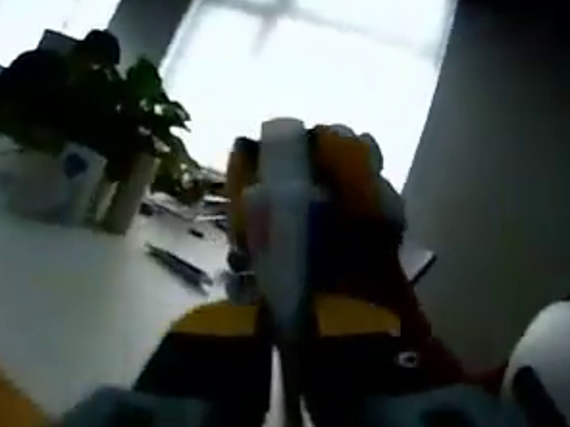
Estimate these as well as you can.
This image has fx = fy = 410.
<question>Let me know the depth of the surface at x=39, y=14. Answer in metres. No need to be exact. Return JSON.</question>
<answer>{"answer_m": 3.1}</answer>
<question>Calculate the distance from the surface at x=515, y=327 to the surface at x=478, y=50. Answer in metres. No need to be exact. Return JSON.</question>
<answer>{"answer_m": 1.9}</answer>
<question>Tell me the distance from the viewpoint to the surface at x=555, y=47. Answer in metres. No need to be exact. Return JSON.</question>
<answer>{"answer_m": 2.2}</answer>
<question>how far away is the surface at x=420, y=118 from the camera in this shot
Answer in metres. No need to be exact. Return JSON.</question>
<answer>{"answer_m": 2.5}</answer>
<question>How far from the surface at x=39, y=14 is the surface at x=493, y=127 (metres)? No need to be exact. Return JSON.</question>
<answer>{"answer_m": 4.1}</answer>
<question>How far does the camera sit from the surface at x=403, y=189 (metres)? No need to be exact. Return JSON.</question>
<answer>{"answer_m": 2.5}</answer>
<question>distance from camera to the surface at x=478, y=50 (metres)? No need to be exact. Return JSON.</question>
<answer>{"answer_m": 2.4}</answer>
<question>Find the distance between the surface at x=493, y=127 and the camera. Answer in metres. No need to be exact. Return JSON.</question>
<answer>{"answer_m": 2.3}</answer>
